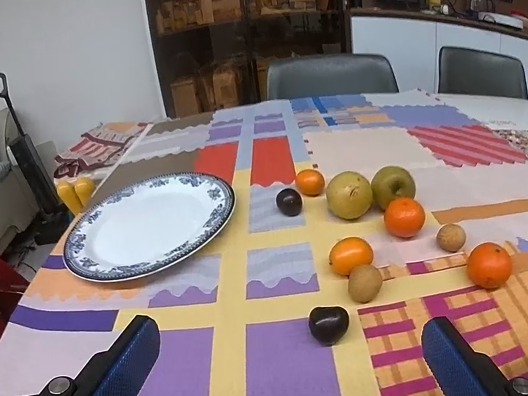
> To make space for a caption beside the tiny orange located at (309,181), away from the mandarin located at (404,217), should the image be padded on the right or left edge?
Left.
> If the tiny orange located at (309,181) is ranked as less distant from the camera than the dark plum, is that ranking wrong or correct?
Wrong.
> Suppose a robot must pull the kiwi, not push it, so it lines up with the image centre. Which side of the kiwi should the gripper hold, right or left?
Left.
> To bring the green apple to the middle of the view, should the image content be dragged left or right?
Left.
